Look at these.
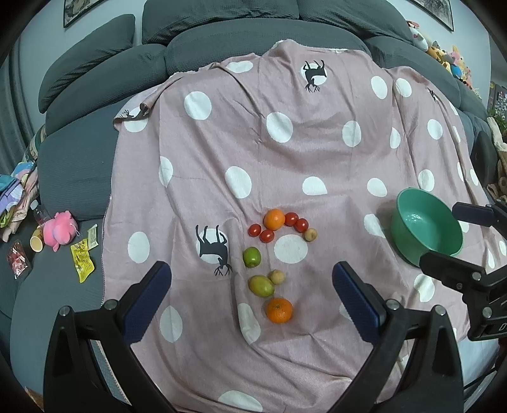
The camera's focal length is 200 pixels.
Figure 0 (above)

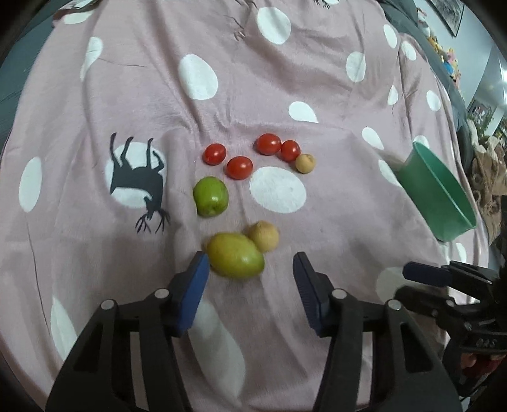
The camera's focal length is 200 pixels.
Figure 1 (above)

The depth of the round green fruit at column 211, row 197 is 6.5 inches.
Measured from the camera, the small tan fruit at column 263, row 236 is 6.2 inches away.
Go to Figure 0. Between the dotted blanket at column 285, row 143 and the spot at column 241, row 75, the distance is 7.5 inches.
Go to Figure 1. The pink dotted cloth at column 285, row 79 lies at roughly 10.9 inches from the camera.
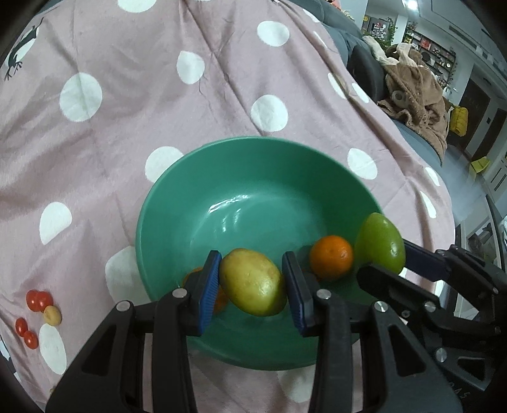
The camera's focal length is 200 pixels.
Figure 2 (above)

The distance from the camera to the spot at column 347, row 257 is 6.5 inches.
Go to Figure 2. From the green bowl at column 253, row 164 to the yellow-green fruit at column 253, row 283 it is 6.0 inches.
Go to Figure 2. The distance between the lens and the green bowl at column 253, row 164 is 8.6 inches.
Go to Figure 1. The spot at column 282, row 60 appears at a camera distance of 9.7 inches.
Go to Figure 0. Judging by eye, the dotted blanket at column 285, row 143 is 16.8 inches from the camera.
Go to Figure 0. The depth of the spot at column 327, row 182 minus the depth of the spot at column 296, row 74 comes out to 4.5 inches.
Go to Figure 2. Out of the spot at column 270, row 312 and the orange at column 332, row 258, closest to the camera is the spot at column 270, row 312.
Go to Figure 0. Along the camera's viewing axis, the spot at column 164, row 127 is 15.0 inches out.
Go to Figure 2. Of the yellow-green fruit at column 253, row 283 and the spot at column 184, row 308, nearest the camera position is the spot at column 184, row 308.
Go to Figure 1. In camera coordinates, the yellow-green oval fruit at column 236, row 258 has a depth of 5.2 inches.
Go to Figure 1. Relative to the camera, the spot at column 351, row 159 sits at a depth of 10.6 inches.
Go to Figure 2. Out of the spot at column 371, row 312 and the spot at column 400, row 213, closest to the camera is the spot at column 371, row 312.
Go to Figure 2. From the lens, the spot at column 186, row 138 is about 11.5 inches away.
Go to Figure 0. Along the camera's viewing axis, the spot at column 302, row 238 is 15.7 inches out.
